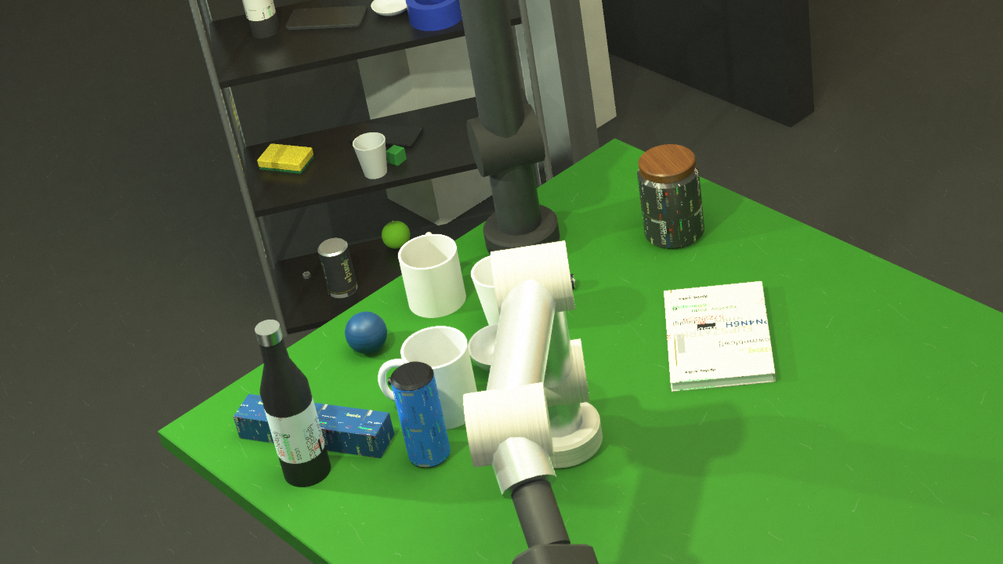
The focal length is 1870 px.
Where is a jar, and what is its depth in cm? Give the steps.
Position in the image: (670, 197)
Endpoints: (665, 145), (675, 249)
Size in the image = √((675 − 665)² + (249 − 145)²) = 104 px
Actual size ≈ 14.4 cm
Distance = focal length × actual size ÷ size in the image = 1870 × 14.4 ÷ 104 = 258.9 cm
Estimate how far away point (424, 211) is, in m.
4.290
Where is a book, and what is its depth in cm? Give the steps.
Position in the image: (718, 337)
Endpoints: (668, 341), (768, 331)
Size in the image = √((768 − 668)² + (341 − 331)²) = 100 px
Actual size ≈ 13.0 cm
Distance = focal length × actual size ÷ size in the image = 1870 × 13.0 ÷ 100 = 243.1 cm
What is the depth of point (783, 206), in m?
4.144
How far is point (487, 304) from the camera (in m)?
2.474
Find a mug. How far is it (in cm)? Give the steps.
Position in the image: (432, 276)
Endpoints: (403, 280), (460, 269)
Size in the image = √((460 − 403)² + (280 − 269)²) = 58 px
Actual size ≈ 7.7 cm
Distance = focal length × actual size ÷ size in the image = 1870 × 7.7 ÷ 58 = 248.3 cm
